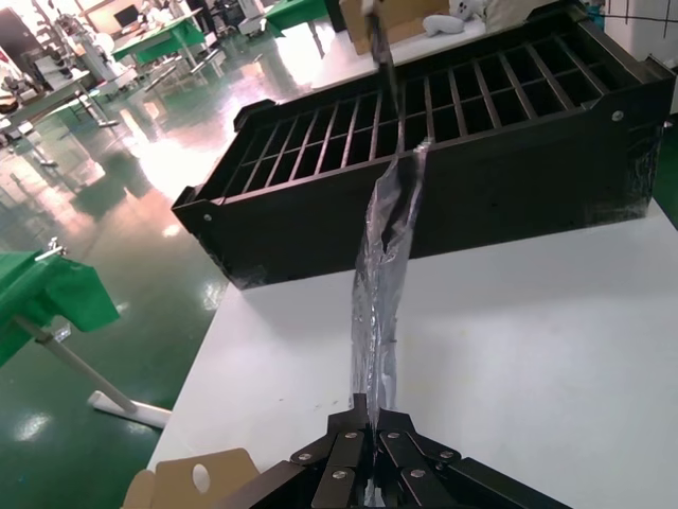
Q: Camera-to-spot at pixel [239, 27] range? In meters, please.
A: about 6.548 m
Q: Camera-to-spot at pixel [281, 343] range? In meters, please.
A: about 0.540 m
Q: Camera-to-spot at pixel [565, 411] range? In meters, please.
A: about 0.351 m
